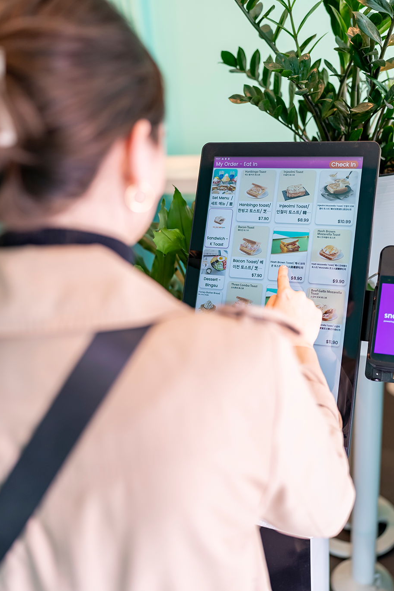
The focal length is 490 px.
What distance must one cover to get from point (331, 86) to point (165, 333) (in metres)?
0.94

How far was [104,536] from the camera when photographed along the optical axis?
43 centimetres

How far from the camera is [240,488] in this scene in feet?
1.48

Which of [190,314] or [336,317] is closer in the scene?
[190,314]

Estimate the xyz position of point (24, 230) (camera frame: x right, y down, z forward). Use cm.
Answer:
(-16, -6, 46)

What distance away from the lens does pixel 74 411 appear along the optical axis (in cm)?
42

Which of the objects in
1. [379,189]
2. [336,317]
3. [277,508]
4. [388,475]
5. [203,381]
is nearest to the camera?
[203,381]

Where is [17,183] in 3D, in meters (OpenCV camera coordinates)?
(-0.16, -0.10, 0.44)

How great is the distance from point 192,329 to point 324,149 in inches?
24.1

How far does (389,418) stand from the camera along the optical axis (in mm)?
2252

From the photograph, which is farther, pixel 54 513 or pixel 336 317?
pixel 336 317

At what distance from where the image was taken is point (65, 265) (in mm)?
443

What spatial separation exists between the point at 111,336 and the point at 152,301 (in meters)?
0.05

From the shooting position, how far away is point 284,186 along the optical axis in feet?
3.10

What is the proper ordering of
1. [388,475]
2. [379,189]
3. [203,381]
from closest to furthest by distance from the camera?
[203,381], [379,189], [388,475]

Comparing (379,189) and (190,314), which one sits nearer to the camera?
(190,314)

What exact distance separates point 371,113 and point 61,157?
830 millimetres

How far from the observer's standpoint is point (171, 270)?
1237mm

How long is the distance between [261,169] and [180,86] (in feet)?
4.67

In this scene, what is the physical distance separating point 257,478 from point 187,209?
874mm

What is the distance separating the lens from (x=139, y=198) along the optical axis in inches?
20.5

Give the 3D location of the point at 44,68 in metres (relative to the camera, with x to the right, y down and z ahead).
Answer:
(-0.13, -0.19, 0.41)

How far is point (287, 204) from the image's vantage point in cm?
94
